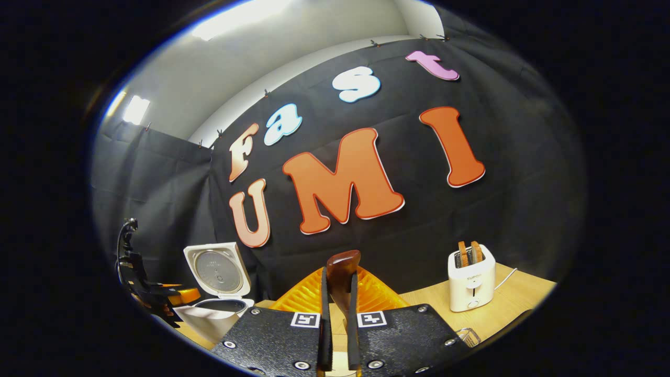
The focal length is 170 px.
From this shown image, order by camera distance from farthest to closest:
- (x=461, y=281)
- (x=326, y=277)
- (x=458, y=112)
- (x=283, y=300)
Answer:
(x=458, y=112), (x=461, y=281), (x=326, y=277), (x=283, y=300)

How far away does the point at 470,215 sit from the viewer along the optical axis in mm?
415

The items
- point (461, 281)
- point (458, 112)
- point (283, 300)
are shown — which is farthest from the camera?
point (458, 112)

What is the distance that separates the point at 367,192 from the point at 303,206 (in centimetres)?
22.4

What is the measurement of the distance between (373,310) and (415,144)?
53.1 centimetres

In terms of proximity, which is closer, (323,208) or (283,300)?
(283,300)

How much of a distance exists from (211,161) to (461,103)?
1.487 metres

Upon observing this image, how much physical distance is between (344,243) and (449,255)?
0.349 m

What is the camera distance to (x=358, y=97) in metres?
0.559

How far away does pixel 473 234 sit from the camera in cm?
40.8

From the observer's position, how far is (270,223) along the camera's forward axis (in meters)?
0.627

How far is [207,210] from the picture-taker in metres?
0.846

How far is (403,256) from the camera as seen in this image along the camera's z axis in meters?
0.481

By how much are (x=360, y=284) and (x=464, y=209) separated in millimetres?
506

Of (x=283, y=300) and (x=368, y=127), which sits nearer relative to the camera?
(x=283, y=300)

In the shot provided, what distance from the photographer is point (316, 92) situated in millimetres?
633

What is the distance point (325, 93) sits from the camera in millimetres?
616

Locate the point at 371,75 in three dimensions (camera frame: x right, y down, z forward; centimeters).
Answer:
(15.5, -58.2, 55.0)

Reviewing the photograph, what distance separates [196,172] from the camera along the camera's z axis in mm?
868

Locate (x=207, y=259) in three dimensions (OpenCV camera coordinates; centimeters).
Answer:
(-47.0, 27.5, 42.6)

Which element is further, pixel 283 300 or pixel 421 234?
pixel 421 234

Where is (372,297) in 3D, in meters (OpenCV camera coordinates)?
(0.023, 0.077, 0.087)

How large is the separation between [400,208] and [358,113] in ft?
1.326
